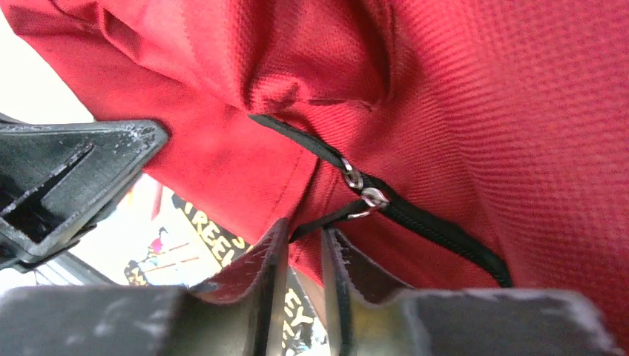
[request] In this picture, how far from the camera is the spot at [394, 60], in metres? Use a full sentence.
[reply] The camera is separated from the spot at [394, 60] by 0.099 m.
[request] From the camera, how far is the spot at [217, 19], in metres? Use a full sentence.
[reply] Looking through the camera, the spot at [217, 19] is about 0.077 m away.
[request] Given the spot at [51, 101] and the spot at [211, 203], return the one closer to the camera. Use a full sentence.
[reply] Of the spot at [211, 203] and the spot at [51, 101], the one nearer the lens is the spot at [211, 203].
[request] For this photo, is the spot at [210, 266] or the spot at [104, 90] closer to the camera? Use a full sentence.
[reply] Looking at the spot at [210, 266] and the spot at [104, 90], the camera sits closer to the spot at [104, 90].
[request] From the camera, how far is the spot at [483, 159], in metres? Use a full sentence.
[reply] From the lens, the spot at [483, 159] is about 0.072 m away.
